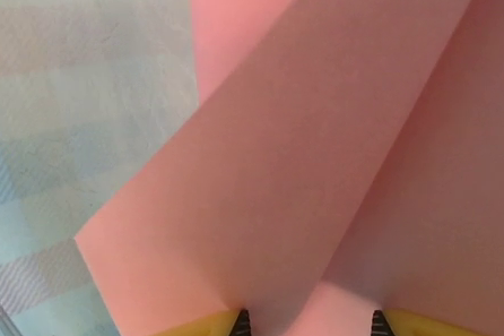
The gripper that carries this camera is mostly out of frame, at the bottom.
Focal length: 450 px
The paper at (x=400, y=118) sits 1.9in from the gripper's fingertips.
